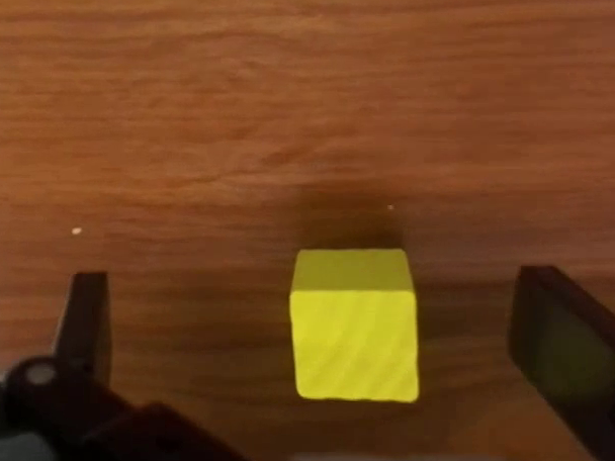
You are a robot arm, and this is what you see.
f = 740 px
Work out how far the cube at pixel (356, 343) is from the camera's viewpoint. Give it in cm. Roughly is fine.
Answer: about 18cm
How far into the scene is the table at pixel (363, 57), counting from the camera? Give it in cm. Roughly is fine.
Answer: about 20cm
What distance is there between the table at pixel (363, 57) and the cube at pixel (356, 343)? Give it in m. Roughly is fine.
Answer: about 0.08m
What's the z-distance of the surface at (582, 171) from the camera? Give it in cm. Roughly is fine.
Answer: about 21cm
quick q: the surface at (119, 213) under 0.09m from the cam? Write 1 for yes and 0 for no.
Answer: 0
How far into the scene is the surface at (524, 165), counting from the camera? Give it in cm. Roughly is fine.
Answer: about 21cm
